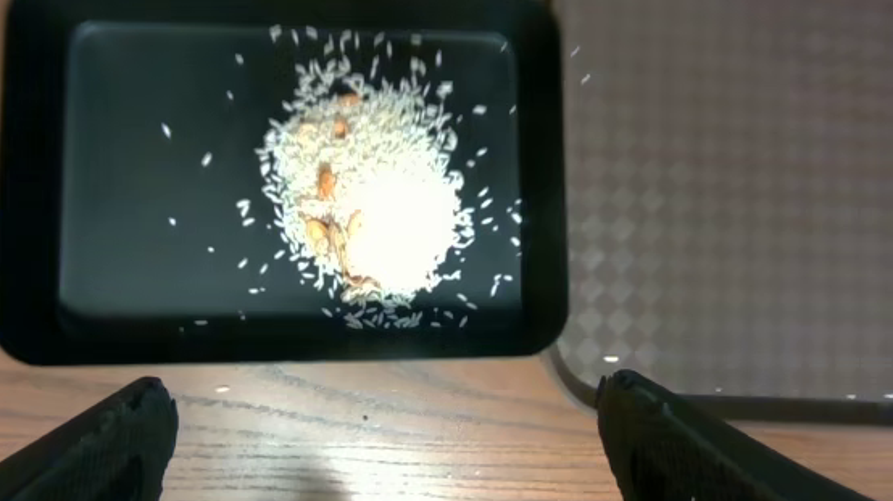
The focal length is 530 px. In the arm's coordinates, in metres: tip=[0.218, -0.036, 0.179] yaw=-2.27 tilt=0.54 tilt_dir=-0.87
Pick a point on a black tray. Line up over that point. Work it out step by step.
Black tray: pixel (116, 290)
Going straight down, the gripper lands at: (342, 304)
Gap right in the image ≈ -0.119 m
Gap up in the image ≈ 0.006 m
Image right, in the arm's axes = (cos(yaw), sin(yaw)) = (cos(-2.27), sin(-2.27)) = (-0.644, -0.765)
Image up, in the arm's axes = (-sin(yaw), cos(yaw)) = (0.765, -0.644)
Move = gap right × image right + gap up × image up = -0.119 × (-0.644, -0.765) + 0.006 × (0.765, -0.644) = (0.081, 0.087) m
New position = tip + move = (0.218, -0.036) + (0.081, 0.087) = (0.299, 0.051) m
Length of the move = √(0.081² + 0.087²) = 0.119 m
Lined up before the move (within 0.02 m)? 0.119 ≥ 0.02, so no
